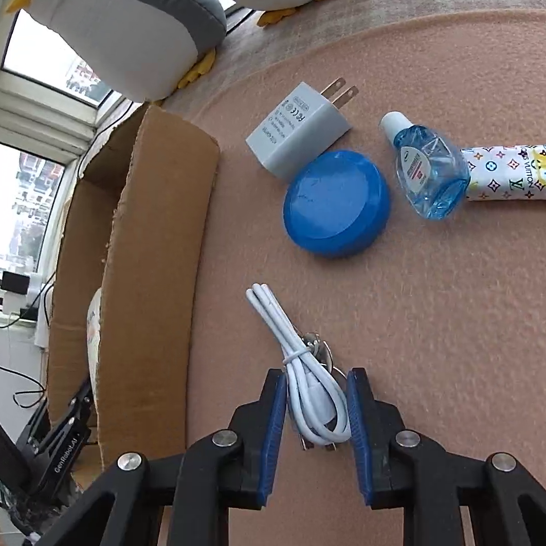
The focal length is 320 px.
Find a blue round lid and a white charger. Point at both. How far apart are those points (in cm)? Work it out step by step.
Blue round lid: pixel (335, 209), depth ≈ 12.8 cm
White charger: pixel (307, 121), depth ≈ 13.4 cm
Difference across the image ≈ 4.8 cm
Depth difference = 13.4 - 12.8 = 0.6 cm
Straight-line distance = sqrt(difference across the image^2 + depth difference^2) = sqrt(4.8^2 + 0.6^2) = 4.8 cm
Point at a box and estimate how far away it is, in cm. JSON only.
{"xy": [135, 221], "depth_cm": 14.2}
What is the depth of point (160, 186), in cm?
15.5
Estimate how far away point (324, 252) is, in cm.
13.0
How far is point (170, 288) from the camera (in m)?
0.166
